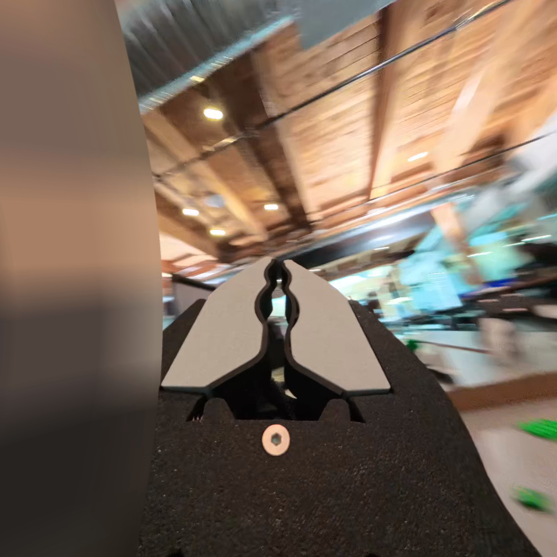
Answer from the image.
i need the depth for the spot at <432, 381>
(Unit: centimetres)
The spot at <432, 381> sits about 6.5 cm away.
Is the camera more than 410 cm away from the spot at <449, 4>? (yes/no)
No.
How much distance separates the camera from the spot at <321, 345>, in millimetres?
The depth is 76 mm.
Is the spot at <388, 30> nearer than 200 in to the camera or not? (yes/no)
Yes.
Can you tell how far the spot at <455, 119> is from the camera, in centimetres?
356.4 cm.
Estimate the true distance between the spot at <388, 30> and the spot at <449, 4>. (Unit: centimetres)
Close to 58.8 cm.
